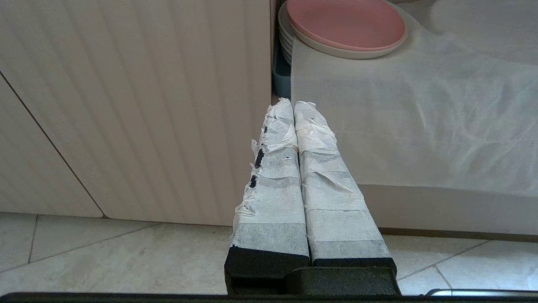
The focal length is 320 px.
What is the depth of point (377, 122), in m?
0.489
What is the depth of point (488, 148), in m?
0.505
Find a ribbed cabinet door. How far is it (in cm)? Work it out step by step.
Location: (115, 74)
Opposite edges: (13, 88), (270, 88)
Size in pixels = 270 − 13 = 257 px
Real size ≈ 37.8 cm
Distance = focal length × real size / size in pixels = 320 × 37.8 / 257 = 47.1 cm
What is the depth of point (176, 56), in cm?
41.3
